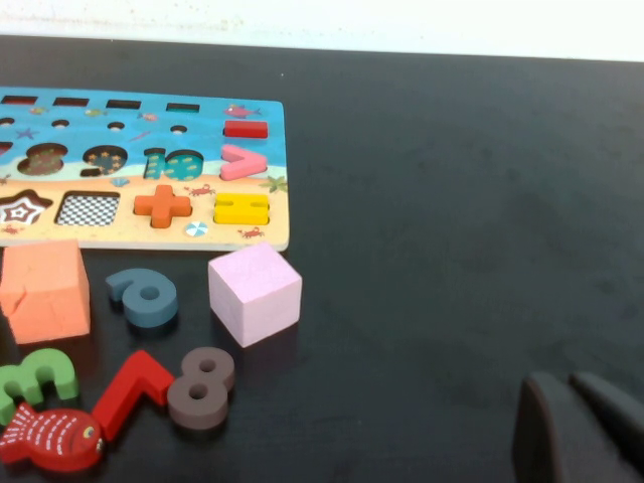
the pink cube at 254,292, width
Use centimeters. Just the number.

4.3

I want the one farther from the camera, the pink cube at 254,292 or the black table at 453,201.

black table

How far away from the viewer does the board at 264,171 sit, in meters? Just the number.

0.368

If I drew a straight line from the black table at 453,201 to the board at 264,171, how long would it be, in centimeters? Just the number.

11.7

